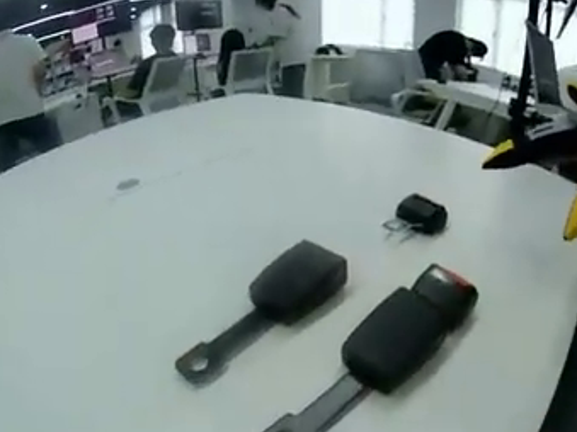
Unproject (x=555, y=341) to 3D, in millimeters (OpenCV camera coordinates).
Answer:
(241, 96, 243)

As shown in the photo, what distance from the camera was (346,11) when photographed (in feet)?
14.110

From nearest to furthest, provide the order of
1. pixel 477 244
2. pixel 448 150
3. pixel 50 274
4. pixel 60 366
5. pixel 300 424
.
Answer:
1. pixel 300 424
2. pixel 60 366
3. pixel 50 274
4. pixel 477 244
5. pixel 448 150

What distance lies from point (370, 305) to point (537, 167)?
0.628 m

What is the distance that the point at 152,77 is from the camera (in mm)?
1836

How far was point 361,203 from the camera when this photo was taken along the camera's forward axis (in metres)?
0.443

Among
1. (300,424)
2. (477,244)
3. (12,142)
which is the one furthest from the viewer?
(12,142)

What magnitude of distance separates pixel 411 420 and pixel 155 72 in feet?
6.916

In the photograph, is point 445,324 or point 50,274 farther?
point 50,274

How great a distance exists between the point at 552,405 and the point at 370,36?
15.936 ft

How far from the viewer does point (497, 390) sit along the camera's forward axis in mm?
206

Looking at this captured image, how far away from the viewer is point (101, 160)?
25.41 inches

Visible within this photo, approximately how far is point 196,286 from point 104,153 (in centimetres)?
52.3

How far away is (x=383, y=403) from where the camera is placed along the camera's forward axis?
0.203m

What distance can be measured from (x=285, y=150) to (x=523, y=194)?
0.409 metres

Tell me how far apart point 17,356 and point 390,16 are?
4.871 metres

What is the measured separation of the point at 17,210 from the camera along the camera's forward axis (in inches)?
18.79

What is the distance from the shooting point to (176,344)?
24.6 cm

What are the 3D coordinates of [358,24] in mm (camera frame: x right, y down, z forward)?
(916, -2605, 4292)

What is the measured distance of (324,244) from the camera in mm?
361

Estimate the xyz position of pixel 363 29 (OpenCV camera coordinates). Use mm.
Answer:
(973, -2515, 4270)

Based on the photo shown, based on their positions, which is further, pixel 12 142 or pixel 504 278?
pixel 12 142

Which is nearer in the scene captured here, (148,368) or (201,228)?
(148,368)
